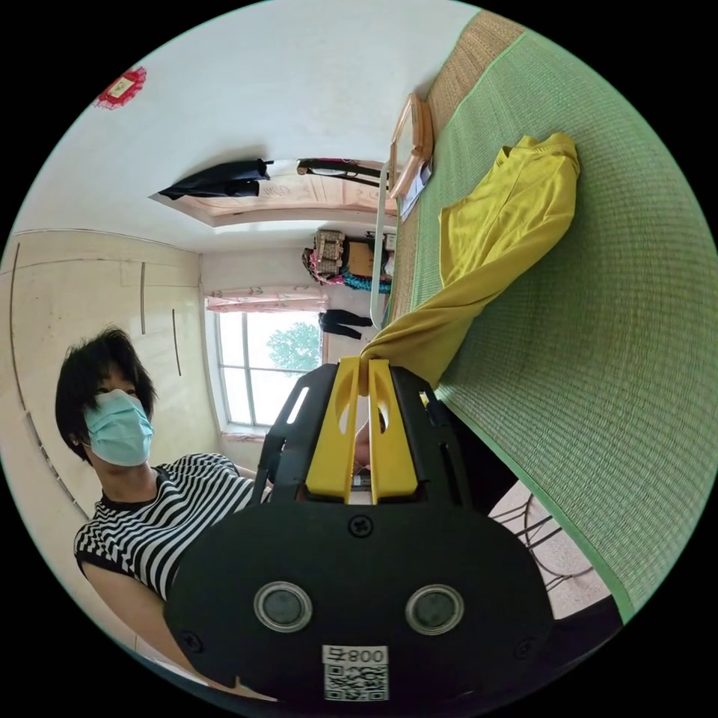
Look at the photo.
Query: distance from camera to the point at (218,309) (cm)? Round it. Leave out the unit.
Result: 270
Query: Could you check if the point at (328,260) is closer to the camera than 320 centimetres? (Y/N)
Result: Y
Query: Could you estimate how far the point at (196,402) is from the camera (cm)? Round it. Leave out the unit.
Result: 278
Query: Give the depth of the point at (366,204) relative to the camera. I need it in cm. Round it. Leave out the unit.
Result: 152
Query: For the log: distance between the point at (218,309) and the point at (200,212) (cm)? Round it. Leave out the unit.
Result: 173
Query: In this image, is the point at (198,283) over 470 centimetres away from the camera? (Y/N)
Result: N
